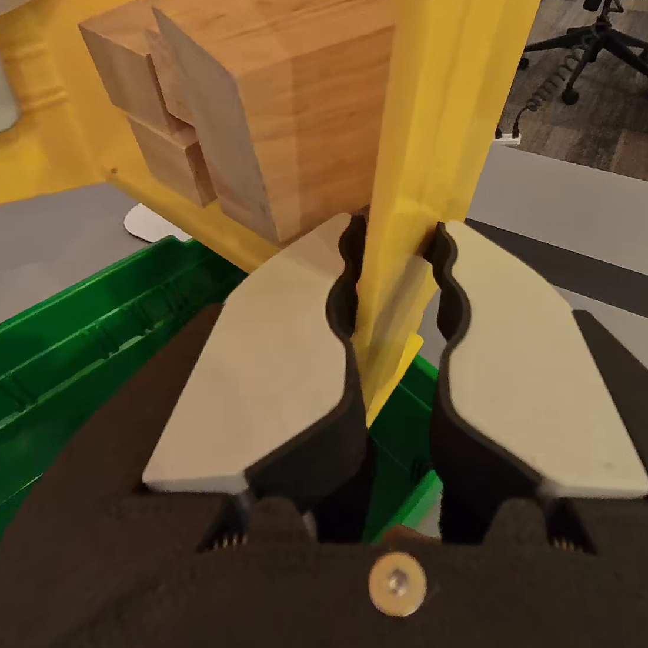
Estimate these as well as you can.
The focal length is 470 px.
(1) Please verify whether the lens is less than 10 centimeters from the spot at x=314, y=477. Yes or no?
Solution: Yes.
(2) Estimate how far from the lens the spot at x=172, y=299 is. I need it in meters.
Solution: 0.325 meters.
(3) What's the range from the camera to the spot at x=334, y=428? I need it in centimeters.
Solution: 7.3 centimeters.
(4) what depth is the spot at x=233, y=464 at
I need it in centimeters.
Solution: 7.0 centimeters.
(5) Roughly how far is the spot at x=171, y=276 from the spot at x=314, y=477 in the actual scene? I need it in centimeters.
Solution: 26.2 centimeters.
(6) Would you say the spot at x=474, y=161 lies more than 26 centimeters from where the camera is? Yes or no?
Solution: No.
